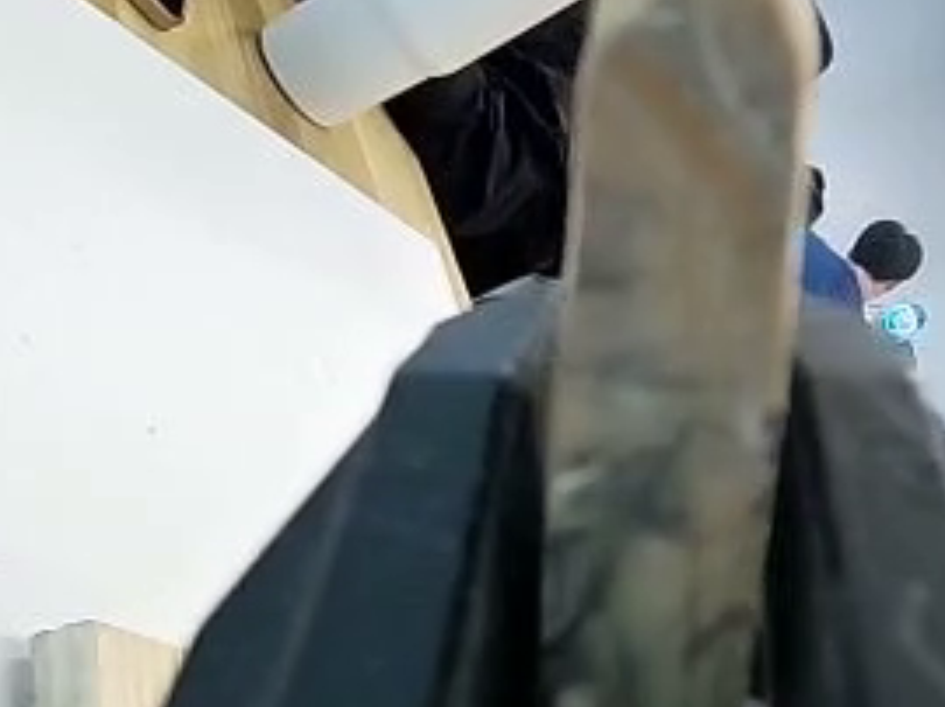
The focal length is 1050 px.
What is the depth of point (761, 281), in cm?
6.5
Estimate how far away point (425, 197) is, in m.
0.758
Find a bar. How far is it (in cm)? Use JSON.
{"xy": [666, 348], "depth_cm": 6.4}
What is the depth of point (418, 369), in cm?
7.6
